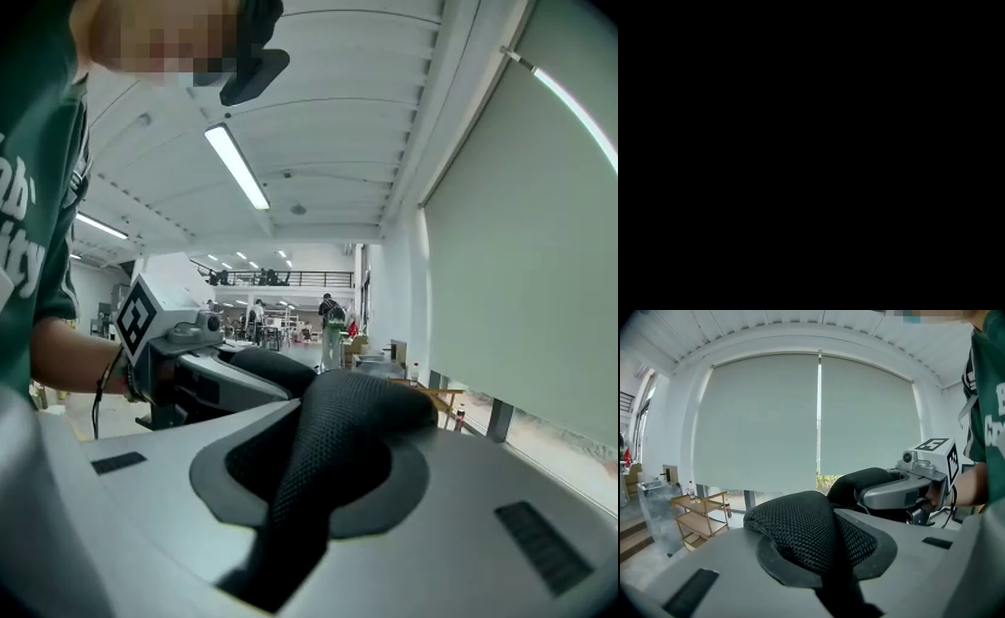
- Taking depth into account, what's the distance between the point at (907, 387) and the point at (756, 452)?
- 2688 mm
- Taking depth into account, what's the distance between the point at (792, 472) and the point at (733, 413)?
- 1064 mm
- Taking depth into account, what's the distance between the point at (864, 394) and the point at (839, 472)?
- 1114 mm
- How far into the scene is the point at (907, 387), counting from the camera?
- 1159 mm
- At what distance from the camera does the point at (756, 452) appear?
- 1122 mm
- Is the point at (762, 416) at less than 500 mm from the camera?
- no
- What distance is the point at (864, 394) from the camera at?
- 1126 mm
